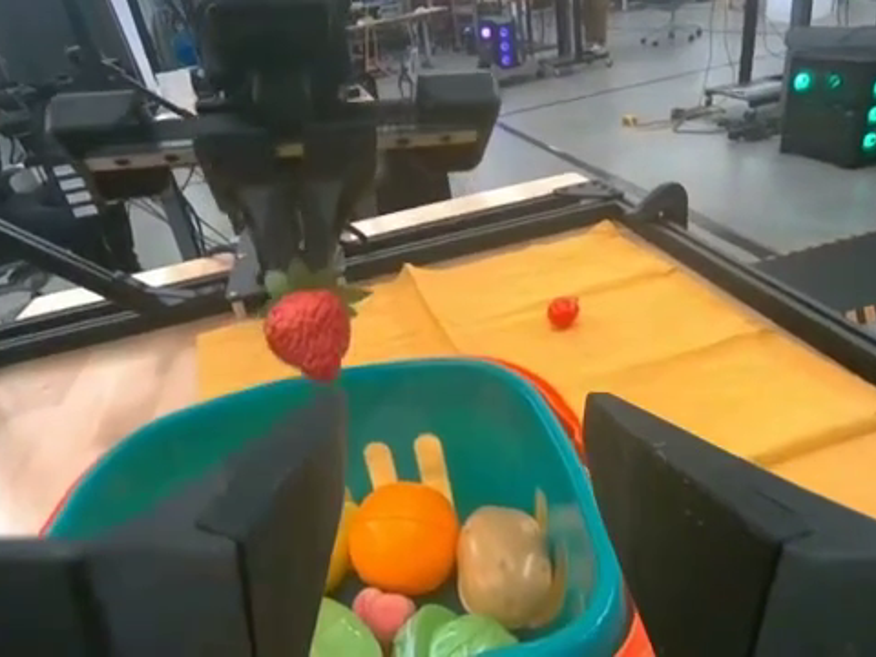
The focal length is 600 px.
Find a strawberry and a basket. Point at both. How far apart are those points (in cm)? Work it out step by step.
Strawberry: at (311, 311), depth ≈ 21.6 cm
Basket: at (460, 400), depth ≈ 29.4 cm
Gap in the image plane ≈ 7.3 cm
Depth gap = 29.4 - 21.6 = 7.8 cm
Straight-line distance = √(gap in the image plane² + depth gap²) = √(7.3² + 7.8²) = 10.7 cm
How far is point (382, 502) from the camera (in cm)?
28.1
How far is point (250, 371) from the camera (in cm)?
50.2
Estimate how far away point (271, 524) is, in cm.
6.4
